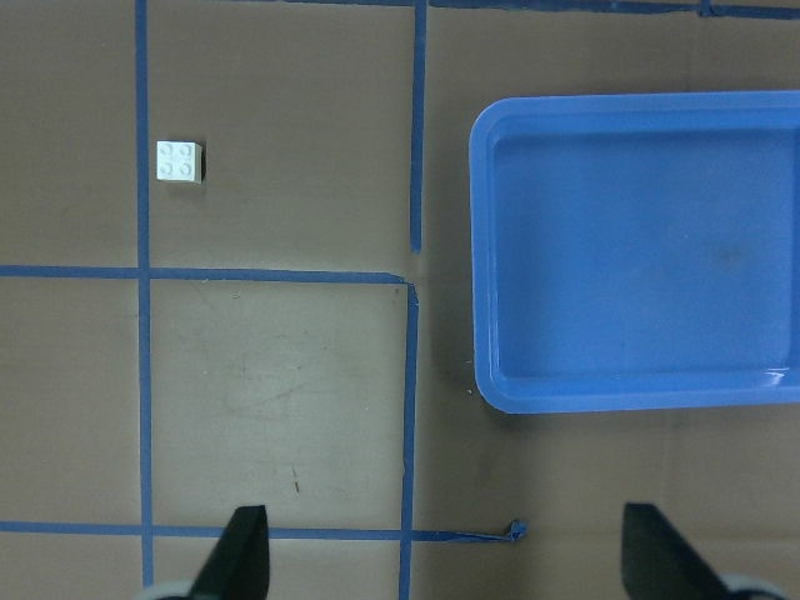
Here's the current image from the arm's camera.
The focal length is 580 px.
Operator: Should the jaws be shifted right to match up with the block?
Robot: Nope.
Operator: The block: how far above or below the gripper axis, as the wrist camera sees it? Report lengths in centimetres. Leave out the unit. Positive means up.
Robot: 13.9
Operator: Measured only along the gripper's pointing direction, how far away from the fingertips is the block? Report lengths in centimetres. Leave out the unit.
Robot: 35.2
